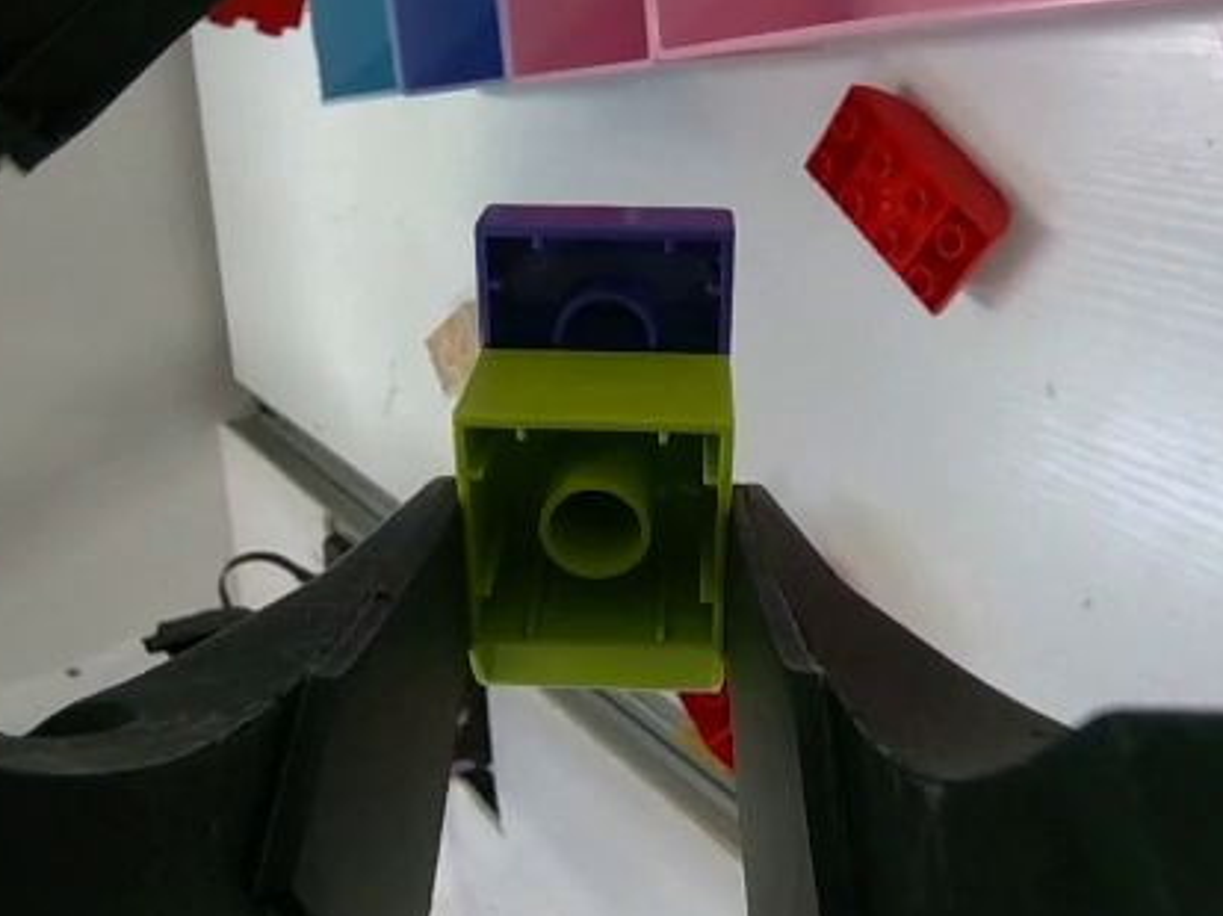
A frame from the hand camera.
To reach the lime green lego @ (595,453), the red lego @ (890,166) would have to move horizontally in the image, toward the left.
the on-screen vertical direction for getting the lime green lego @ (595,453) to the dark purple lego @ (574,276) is up
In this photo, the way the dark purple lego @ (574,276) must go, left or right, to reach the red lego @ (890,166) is right.
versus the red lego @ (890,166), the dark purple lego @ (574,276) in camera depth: closer
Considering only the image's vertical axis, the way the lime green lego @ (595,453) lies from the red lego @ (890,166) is down.
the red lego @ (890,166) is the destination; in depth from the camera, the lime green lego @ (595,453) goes farther
